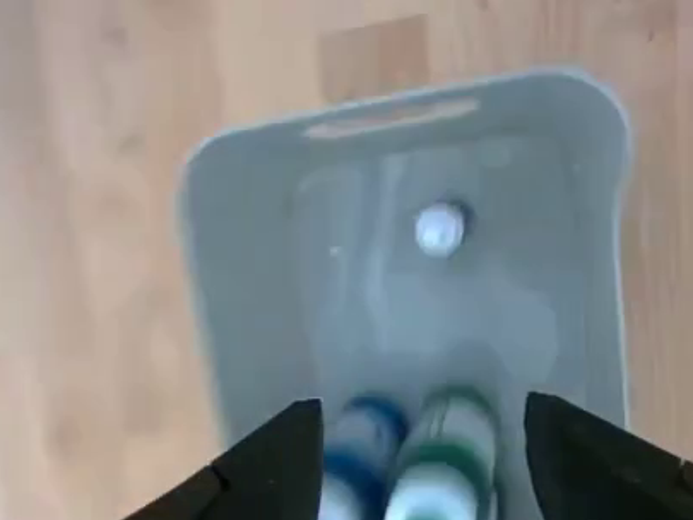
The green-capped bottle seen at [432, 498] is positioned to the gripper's right.
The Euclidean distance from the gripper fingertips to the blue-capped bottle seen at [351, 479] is 9.8 cm.
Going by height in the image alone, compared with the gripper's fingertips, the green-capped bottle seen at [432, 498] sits lower.
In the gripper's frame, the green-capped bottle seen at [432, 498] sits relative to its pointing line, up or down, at 6.3 cm down.
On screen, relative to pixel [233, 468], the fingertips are higher.
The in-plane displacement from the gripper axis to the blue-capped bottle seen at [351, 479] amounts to 1.7 cm left and 6.8 cm down.
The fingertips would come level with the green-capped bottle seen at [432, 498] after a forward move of 5.2 cm.
